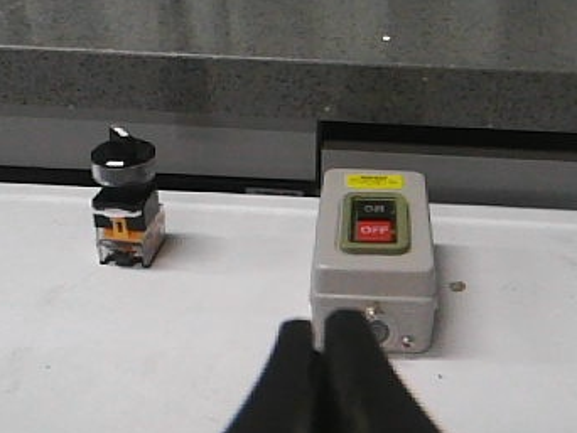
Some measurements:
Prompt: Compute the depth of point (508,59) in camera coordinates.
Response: 0.49 m.

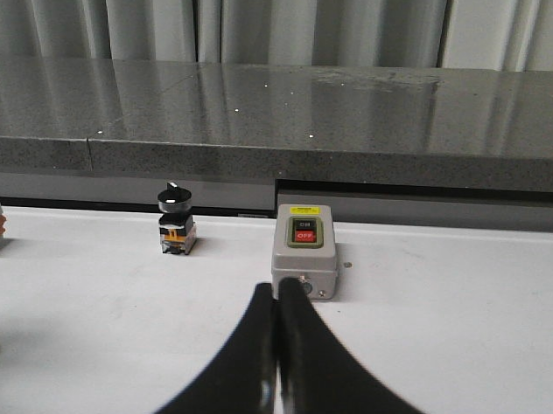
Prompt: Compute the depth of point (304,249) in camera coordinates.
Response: 0.39 m.

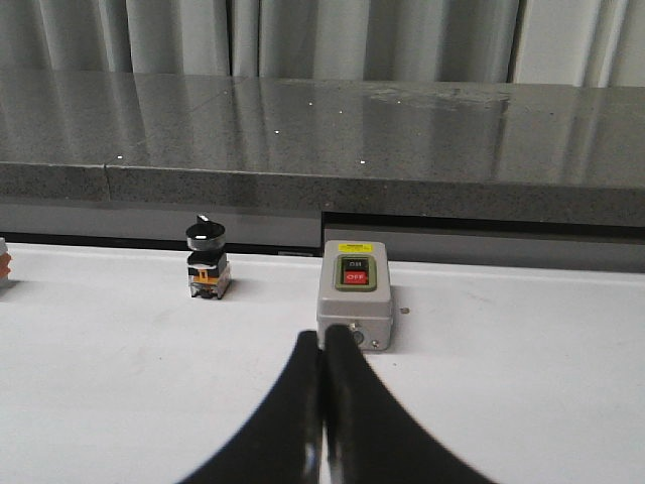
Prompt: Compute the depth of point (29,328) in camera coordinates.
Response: 0.42 m.

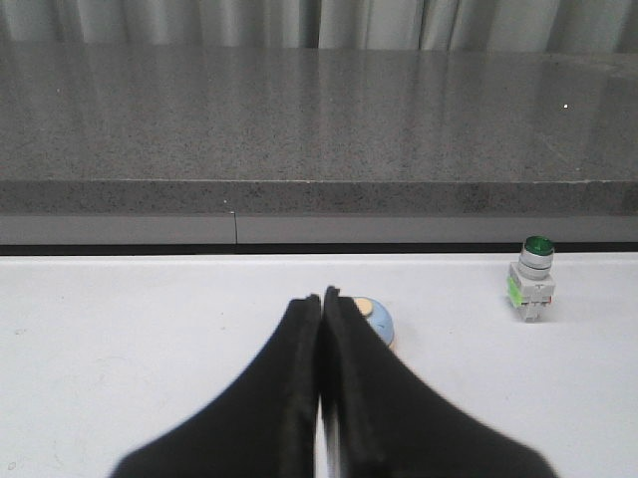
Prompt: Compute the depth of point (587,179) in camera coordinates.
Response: 0.52 m.

